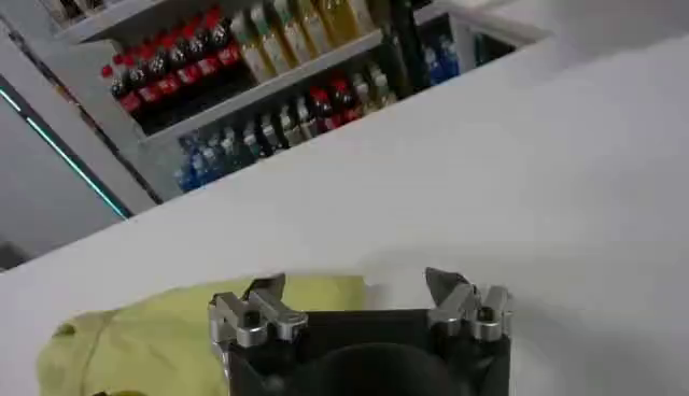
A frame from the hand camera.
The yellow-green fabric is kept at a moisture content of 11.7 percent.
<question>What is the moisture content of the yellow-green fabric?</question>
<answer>The fabric's moisture content is 11.7 percent.</answer>
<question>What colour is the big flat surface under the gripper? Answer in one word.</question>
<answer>White</answer>
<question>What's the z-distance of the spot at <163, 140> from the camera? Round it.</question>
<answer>About 121 cm.</answer>
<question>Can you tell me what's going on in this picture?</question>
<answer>A black and silver gripper is held over a white surface next to a piece of yellow-green fabric, with shelves of drink bottles in the background.</answer>
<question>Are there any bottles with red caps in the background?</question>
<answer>Yes, several of them.</answer>
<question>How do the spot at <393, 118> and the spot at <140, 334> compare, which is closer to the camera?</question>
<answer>The spot at <140, 334>.</answer>
